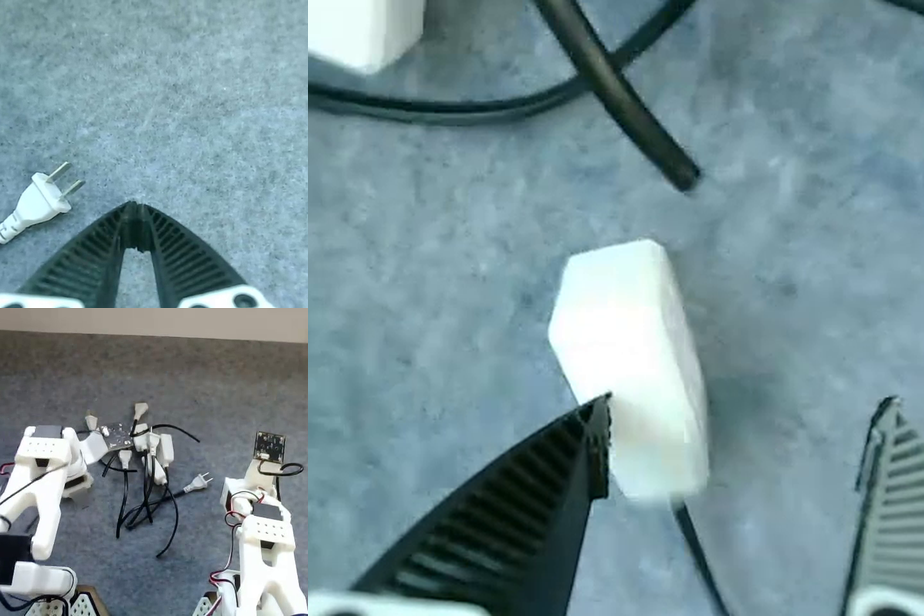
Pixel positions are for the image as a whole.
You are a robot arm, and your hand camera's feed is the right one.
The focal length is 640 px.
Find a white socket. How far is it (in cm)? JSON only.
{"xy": [626, 364], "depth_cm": 13.7}
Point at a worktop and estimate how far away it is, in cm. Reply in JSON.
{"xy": [357, 343], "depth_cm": 17.4}
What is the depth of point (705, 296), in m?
0.158
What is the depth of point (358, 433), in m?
0.185
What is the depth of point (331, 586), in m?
0.208
